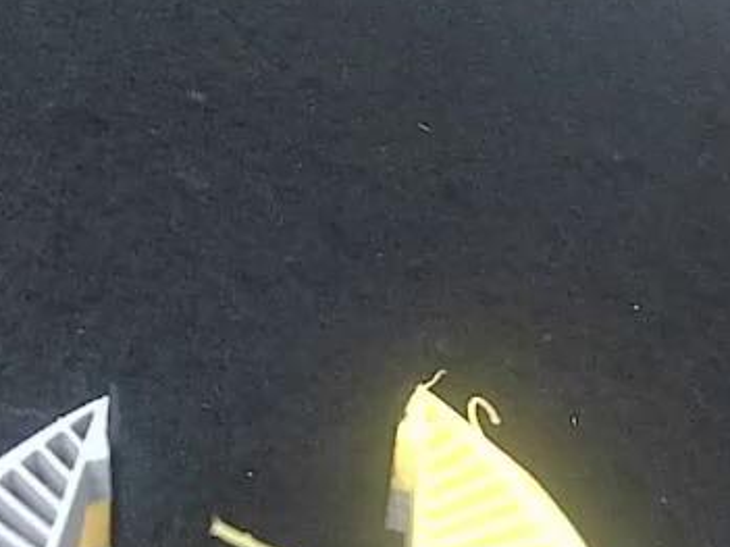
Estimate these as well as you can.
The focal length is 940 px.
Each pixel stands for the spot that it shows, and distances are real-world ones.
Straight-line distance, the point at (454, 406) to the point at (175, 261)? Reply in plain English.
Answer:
Somewhere around 7.2 cm.
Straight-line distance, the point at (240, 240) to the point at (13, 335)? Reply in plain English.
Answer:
Somewhere around 6.0 cm.
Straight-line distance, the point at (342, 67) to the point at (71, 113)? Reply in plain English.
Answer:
Somewhere around 8.0 cm.
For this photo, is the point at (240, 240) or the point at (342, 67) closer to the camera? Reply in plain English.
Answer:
It looks like the point at (240, 240) is nearer.
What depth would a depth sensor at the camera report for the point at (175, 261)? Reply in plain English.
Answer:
Close to 21.8 cm.
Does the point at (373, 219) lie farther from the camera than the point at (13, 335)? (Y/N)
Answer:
Y
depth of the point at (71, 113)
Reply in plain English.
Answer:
It's roughly 23.2 cm from the lens.
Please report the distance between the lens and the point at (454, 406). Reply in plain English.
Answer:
Depth: 22.0 cm.
